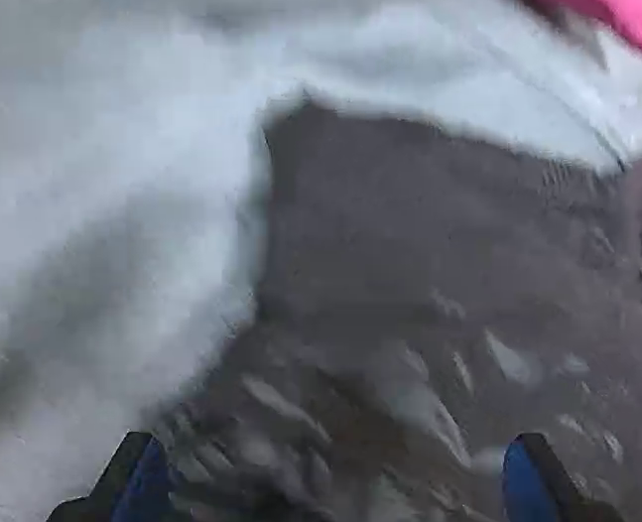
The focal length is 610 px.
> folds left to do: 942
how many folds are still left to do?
there are 942 folds left to do.
> What distance is point <269, 172> from the camera at? Say it as you would aloud.
Two hundred eighty-four millimetres.
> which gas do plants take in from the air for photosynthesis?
carbon dioxide
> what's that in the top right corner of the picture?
a bit of bright pink material
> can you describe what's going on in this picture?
it's a blurry close-up of soft, fabric-like material, with a pale whitish-grey area on the left and across the top and a darker grey, crinkled area at the lower right. two black and blue gripper tips poke in from the bottom, and there's a bit of bright pink in the top right corner.
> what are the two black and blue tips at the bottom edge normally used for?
they look like gripper fingers, which are used for grasping and picking things up.
